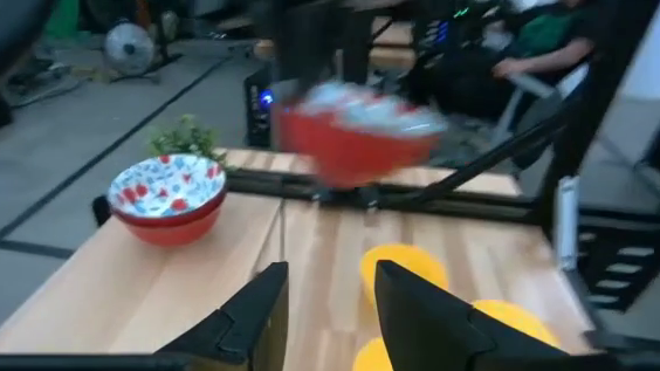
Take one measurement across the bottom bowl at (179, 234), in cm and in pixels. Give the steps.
Physical span ≈ 7.7 cm
Edges: (136, 235), (214, 224)
Apparent span = √((214 - 136)² + (235 - 224)²) = 79 px
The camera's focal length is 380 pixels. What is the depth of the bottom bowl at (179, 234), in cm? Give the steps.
Distance = focal length · physical span / apparent span = 380 · 7.7 / 79 = 37.0 cm
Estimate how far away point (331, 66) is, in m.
0.291
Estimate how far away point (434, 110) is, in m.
2.102
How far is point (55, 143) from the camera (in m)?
2.795
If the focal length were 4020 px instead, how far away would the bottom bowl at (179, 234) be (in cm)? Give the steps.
Distance = focal length · physical span / apparent span = 4020 · 7.7 / 79 = 391.8 cm
